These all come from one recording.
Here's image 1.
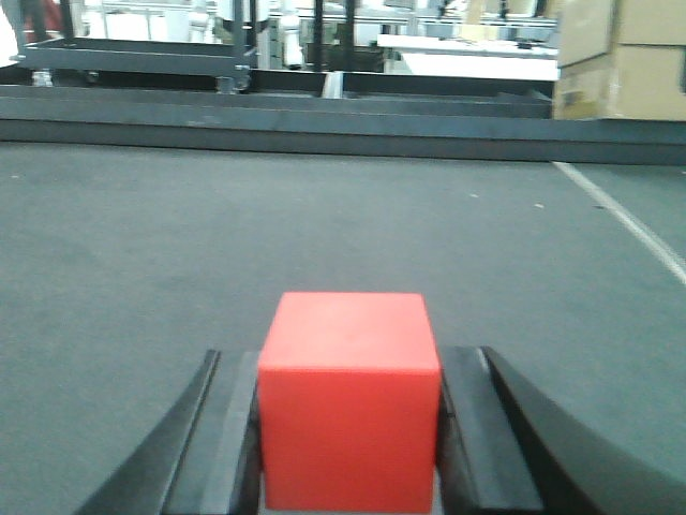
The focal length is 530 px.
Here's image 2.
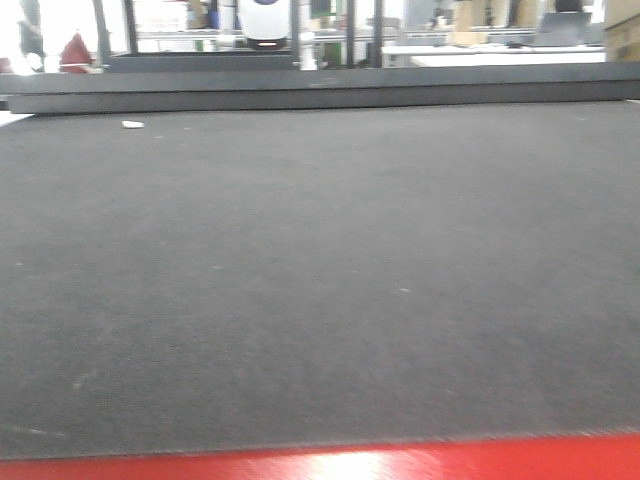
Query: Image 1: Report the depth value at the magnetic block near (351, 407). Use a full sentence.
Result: The camera sees the magnetic block near (351, 407) at a depth of 97 millimeters.
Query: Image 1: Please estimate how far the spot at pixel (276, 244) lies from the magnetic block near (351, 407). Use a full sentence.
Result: A string stretched from the spot at pixel (276, 244) to the magnetic block near (351, 407) would measure 571 millimeters.
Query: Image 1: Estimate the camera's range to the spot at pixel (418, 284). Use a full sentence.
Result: The z-distance from the camera to the spot at pixel (418, 284) is 587 millimeters.
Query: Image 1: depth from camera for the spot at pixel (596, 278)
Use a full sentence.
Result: The scene depth at the spot at pixel (596, 278) is 615 millimeters.
